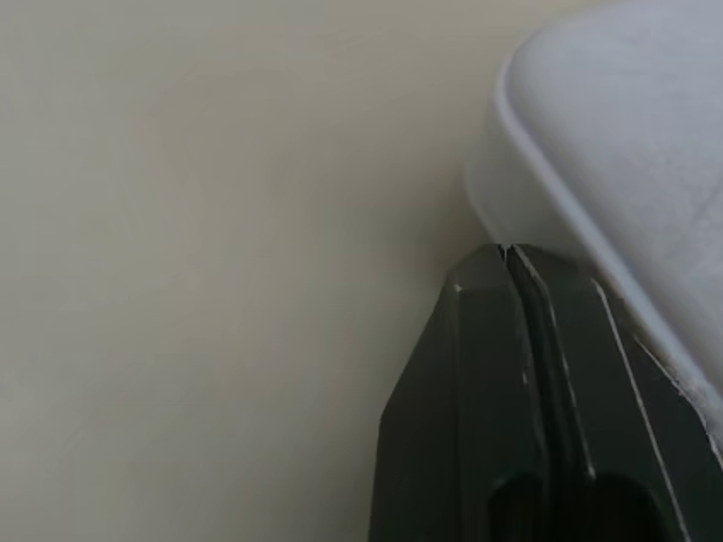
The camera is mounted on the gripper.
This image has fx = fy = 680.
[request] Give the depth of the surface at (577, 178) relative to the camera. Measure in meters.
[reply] 0.079 m
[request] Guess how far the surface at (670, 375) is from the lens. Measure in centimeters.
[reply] 6.8 cm
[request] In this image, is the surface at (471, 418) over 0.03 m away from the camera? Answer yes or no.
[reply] yes
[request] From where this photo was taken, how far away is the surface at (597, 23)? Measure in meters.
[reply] 0.088 m
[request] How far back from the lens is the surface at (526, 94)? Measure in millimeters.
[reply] 85 mm
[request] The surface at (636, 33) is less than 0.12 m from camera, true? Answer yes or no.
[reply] yes
